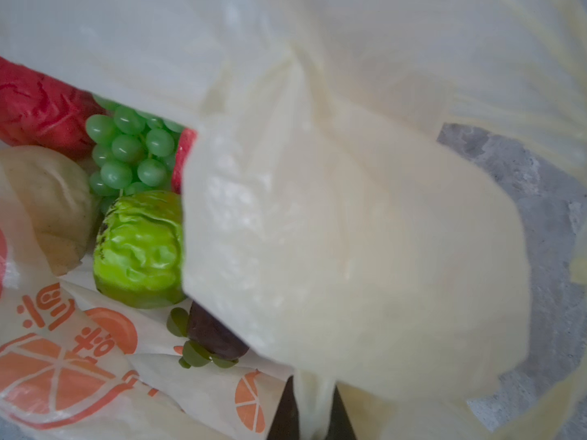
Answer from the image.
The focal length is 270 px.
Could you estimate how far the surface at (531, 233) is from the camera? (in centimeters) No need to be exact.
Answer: 18 cm
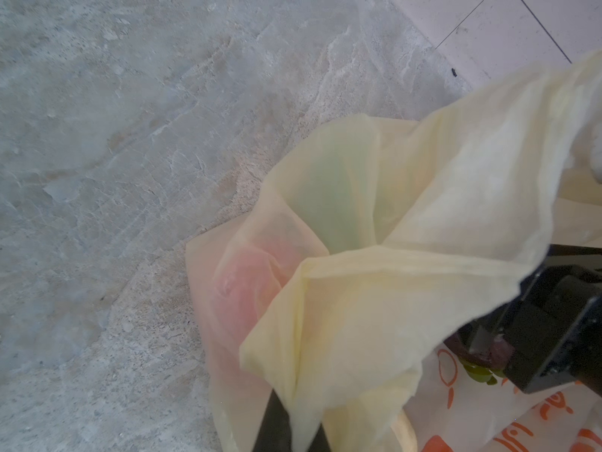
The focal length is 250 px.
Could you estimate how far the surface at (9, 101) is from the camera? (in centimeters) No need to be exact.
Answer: 14 cm
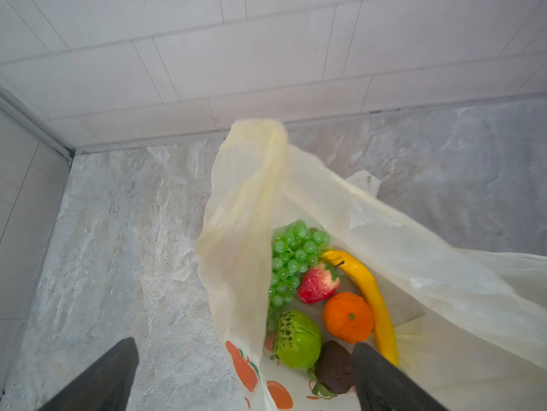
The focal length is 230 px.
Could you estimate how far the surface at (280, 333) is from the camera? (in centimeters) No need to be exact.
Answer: 32 cm
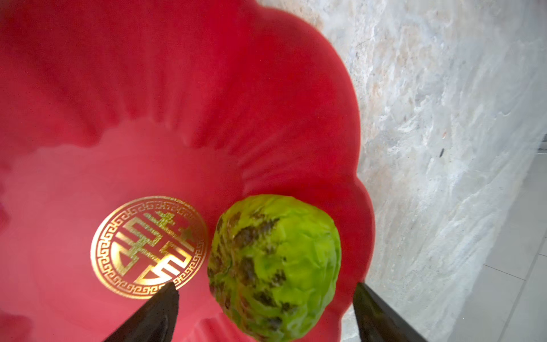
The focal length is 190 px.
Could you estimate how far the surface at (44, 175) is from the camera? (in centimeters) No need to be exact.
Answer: 9 cm
